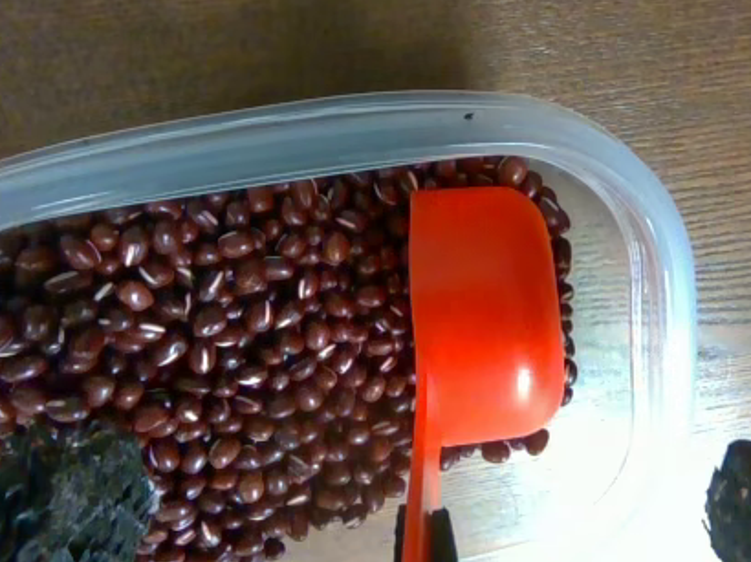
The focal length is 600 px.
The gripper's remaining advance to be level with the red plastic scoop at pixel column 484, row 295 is 4 centimetres.
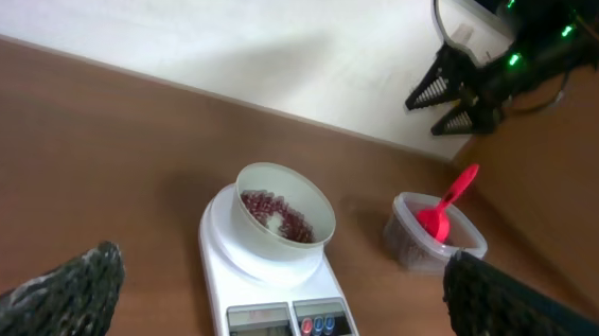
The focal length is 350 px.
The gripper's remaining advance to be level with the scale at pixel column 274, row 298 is 17 centimetres.
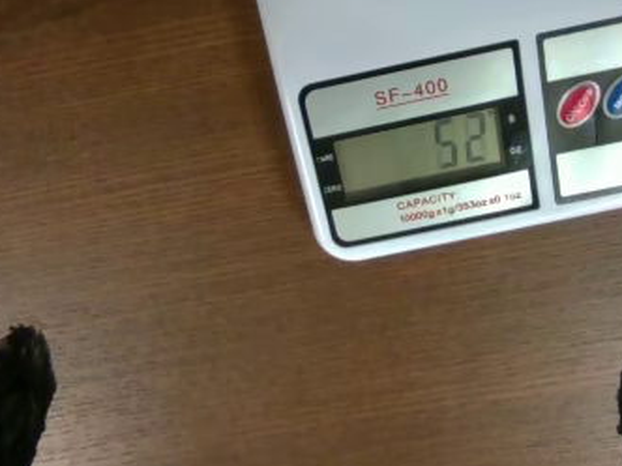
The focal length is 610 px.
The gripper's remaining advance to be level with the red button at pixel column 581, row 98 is 11 centimetres.
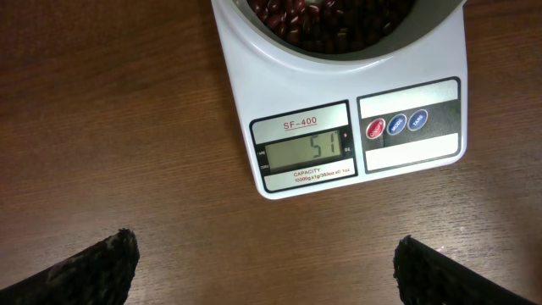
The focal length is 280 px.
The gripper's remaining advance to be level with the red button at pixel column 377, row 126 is 11 centimetres.
